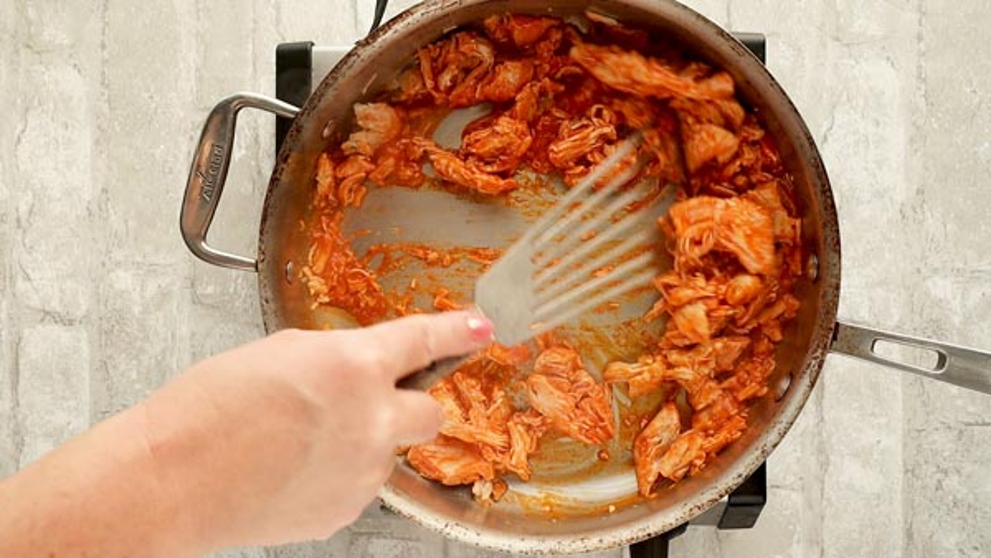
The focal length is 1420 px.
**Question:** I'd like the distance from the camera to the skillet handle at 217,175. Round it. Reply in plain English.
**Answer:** Judging by eye, the skillet handle at 217,175 is 29 inches from the camera.

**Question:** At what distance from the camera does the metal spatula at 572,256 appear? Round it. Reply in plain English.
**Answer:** The metal spatula at 572,256 has a depth from the camera of 30 inches.

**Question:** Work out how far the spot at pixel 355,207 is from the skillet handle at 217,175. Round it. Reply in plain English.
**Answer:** Measured in 3D, the distance from the spot at pixel 355,207 to the skillet handle at 217,175 is 3 inches.

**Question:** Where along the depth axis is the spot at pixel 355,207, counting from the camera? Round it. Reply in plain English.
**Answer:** The z-distance from the camera to the spot at pixel 355,207 is 31 inches.

